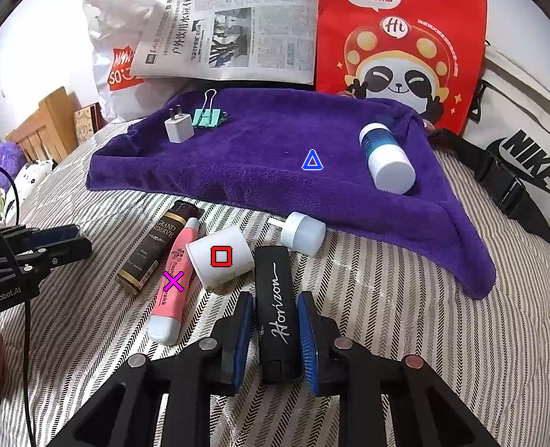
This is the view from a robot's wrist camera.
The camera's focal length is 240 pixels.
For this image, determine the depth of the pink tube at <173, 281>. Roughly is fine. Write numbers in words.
one hundred twenty-one millimetres

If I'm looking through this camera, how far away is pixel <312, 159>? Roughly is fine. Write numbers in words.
two hundred fifteen millimetres

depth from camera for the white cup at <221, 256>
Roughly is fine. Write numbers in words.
one hundred sixteen millimetres

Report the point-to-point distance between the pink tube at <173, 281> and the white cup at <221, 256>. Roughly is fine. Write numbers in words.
thirty-four millimetres

